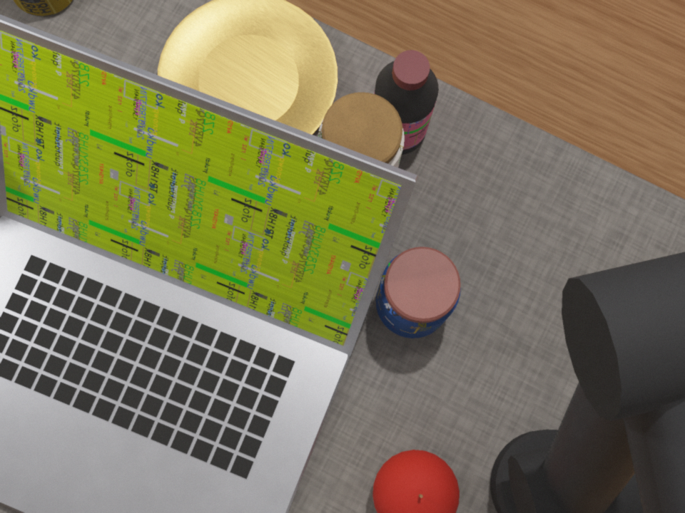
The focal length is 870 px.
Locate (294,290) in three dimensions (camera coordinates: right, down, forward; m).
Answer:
(-0.042, 0.029, 0.755)

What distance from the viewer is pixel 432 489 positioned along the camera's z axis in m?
0.71

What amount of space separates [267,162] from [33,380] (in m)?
0.31

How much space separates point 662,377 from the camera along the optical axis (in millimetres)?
412

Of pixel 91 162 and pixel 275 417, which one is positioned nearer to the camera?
pixel 91 162

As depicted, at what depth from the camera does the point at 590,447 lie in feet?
1.77

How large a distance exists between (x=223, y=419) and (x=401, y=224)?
24.5 centimetres

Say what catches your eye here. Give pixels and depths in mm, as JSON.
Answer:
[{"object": "laptop", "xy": [170, 287], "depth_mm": 801}, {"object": "bottle", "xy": [409, 94], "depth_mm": 732}]

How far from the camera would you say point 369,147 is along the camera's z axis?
0.71 metres

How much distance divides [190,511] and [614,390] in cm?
45.5

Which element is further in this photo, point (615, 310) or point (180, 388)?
point (180, 388)

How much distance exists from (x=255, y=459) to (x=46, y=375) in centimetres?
20.2

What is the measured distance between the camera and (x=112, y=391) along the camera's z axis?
77.8cm

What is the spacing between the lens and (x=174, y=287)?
2.628 feet

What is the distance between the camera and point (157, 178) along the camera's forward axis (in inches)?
28.22

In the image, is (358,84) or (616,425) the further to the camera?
(358,84)

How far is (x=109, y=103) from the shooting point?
0.68 meters

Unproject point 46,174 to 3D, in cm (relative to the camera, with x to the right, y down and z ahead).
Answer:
(-25.7, -7.1, 75.6)
